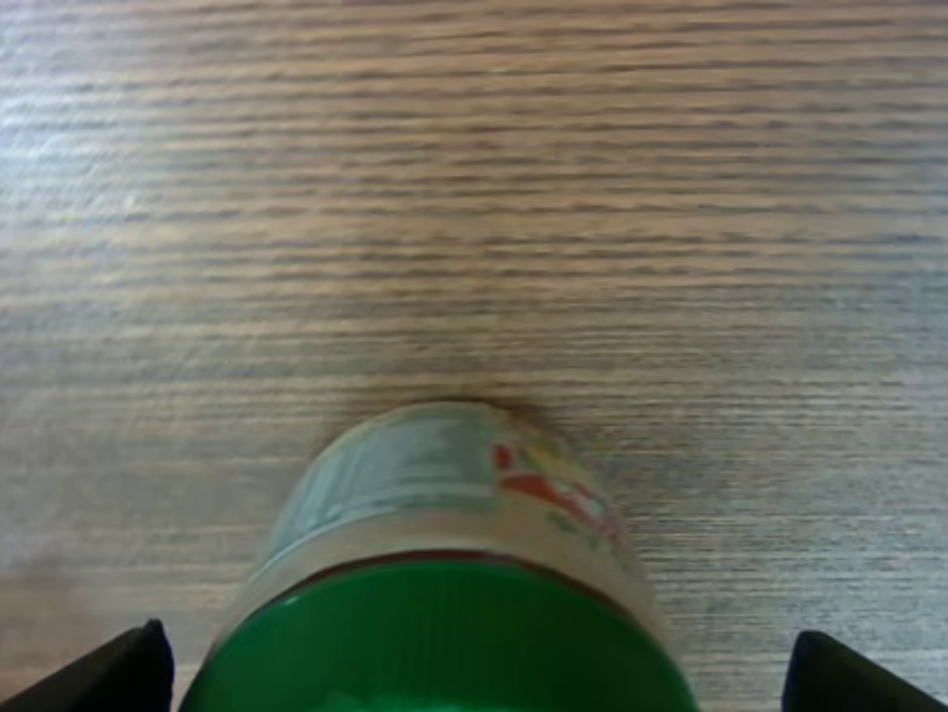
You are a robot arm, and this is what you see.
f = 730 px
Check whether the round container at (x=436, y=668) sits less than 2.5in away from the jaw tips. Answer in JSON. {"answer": true}
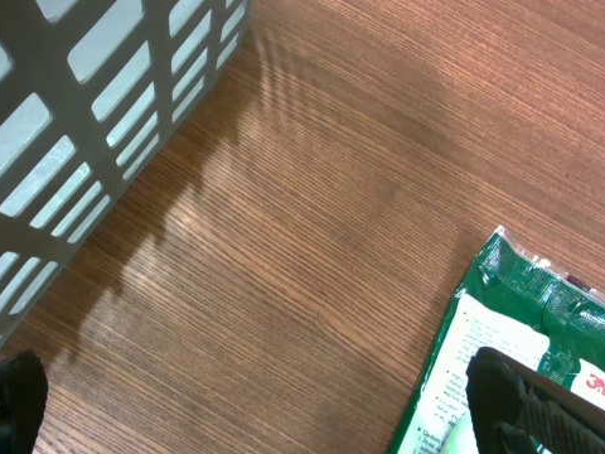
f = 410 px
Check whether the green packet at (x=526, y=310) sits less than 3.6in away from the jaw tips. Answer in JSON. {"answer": false}
